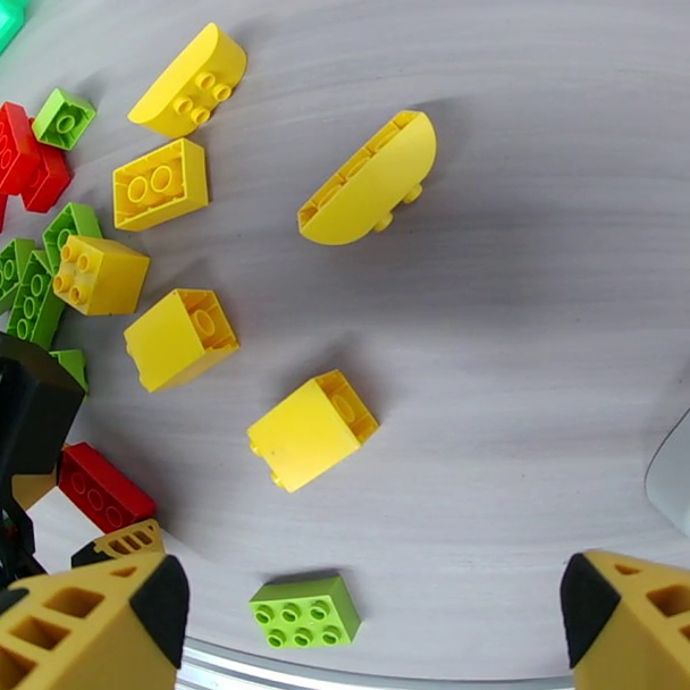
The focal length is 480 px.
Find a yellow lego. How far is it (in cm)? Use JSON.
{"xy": [312, 429], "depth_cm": 18.0}
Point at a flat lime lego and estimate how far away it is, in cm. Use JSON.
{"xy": [304, 609], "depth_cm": 20.2}
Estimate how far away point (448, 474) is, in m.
0.203
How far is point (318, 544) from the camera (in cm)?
21.9
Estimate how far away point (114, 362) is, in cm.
23.7
